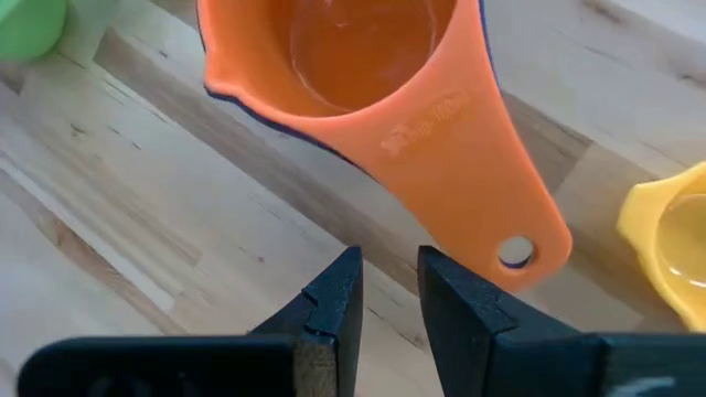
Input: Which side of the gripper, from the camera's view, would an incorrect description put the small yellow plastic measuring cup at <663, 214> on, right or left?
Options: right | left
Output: left
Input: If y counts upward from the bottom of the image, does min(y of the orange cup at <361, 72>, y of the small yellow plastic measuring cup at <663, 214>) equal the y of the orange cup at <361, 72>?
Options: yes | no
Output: no
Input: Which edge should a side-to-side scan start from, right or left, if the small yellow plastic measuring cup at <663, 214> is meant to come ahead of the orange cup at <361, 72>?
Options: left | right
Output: right
